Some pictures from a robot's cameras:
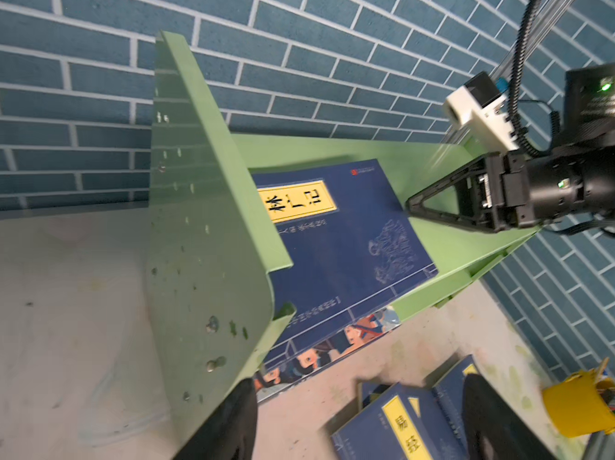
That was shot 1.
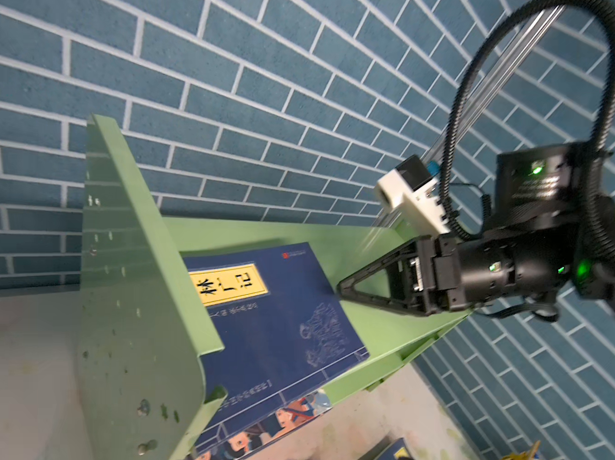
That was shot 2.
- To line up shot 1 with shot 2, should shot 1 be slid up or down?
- Down
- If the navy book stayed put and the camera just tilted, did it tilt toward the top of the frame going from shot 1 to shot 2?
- Yes
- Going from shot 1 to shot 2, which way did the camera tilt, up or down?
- Up
